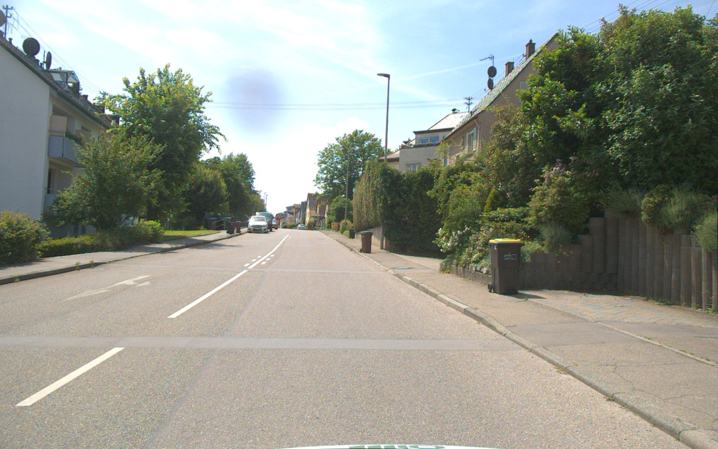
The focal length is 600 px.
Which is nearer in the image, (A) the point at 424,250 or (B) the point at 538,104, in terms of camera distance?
(B) the point at 538,104

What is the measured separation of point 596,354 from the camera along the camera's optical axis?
6.80 m

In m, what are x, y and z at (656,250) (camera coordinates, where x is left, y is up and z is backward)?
(-5.94, -0.58, -12.31)

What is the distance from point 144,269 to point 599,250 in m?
12.1

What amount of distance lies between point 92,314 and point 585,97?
1140 centimetres

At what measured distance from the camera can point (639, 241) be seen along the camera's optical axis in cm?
1291

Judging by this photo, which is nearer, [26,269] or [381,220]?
[26,269]

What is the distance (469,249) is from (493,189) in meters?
1.76

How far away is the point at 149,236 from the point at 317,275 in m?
13.5

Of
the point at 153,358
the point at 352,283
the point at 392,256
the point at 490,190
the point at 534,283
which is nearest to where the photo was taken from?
the point at 153,358

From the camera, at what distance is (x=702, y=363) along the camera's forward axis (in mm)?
6375

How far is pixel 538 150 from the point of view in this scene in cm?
1518

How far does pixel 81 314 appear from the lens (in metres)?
9.59

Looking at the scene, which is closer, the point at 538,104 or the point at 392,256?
the point at 538,104

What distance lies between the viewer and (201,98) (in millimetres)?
35051

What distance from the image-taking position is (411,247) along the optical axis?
29642mm

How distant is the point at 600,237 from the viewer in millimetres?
13717

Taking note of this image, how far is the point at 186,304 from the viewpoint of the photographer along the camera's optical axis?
35.9 ft

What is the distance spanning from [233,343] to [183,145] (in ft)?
91.4

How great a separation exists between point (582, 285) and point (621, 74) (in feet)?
15.7

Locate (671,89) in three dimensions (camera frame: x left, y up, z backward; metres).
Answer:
(-6.20, 2.52, -12.20)

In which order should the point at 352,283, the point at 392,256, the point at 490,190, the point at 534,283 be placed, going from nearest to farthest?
the point at 534,283 < the point at 352,283 < the point at 490,190 < the point at 392,256

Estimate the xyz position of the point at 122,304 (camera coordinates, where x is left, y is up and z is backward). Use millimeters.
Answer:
(4300, -1421, -10724)
